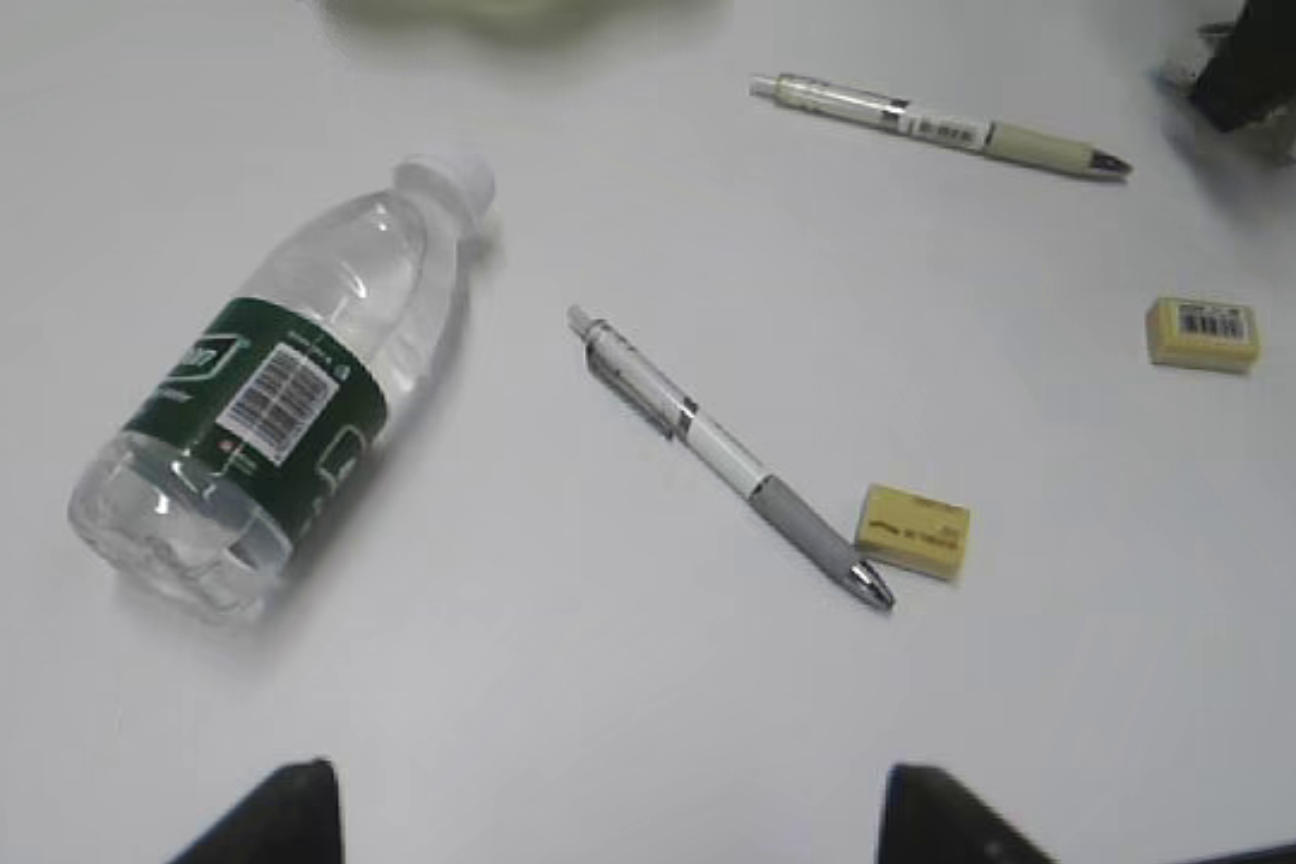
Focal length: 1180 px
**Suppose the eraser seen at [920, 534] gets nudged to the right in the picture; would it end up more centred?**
No.

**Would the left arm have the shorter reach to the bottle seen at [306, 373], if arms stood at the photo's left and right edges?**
Yes.

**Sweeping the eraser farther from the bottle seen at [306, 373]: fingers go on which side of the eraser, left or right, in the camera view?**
Left.

